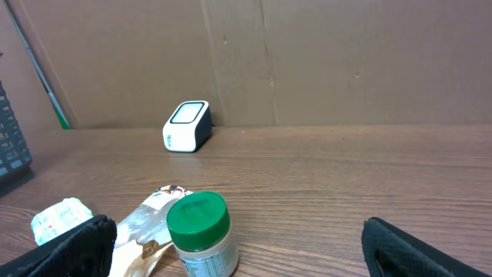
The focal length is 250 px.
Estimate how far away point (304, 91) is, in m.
0.591
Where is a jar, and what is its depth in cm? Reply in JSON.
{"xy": [198, 219], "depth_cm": 25.5}
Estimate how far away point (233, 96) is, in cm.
65.9
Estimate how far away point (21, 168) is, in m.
0.560
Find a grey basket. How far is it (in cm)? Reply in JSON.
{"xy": [16, 158], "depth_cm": 54.9}
